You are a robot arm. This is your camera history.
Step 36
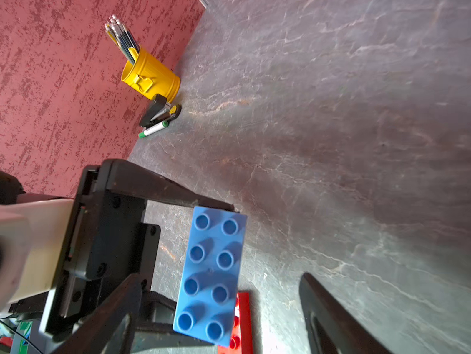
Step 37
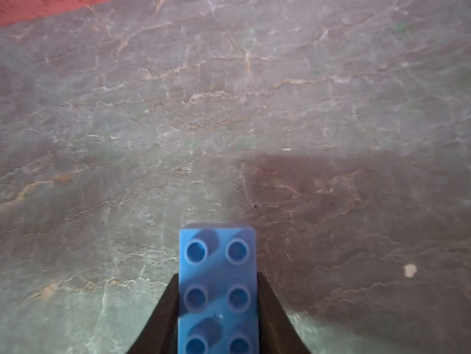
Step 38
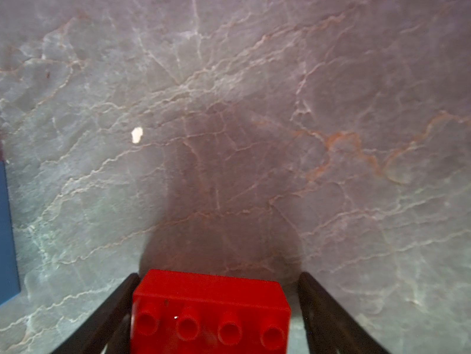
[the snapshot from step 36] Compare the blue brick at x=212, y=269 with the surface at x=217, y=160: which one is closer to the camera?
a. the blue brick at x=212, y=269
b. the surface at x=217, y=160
a
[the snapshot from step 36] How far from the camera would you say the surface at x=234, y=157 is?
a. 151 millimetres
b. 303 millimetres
b
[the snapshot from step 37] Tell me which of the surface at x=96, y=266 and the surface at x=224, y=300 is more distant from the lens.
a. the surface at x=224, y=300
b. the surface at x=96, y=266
b
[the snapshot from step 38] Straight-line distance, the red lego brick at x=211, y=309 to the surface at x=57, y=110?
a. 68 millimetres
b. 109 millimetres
b
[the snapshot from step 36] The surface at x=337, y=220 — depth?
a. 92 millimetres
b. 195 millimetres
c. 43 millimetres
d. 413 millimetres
b
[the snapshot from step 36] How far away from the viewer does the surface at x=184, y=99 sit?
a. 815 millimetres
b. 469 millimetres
b
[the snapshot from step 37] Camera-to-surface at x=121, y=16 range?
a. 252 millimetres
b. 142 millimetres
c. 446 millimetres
a
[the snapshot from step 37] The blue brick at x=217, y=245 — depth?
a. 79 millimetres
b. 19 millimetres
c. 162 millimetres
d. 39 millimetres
a
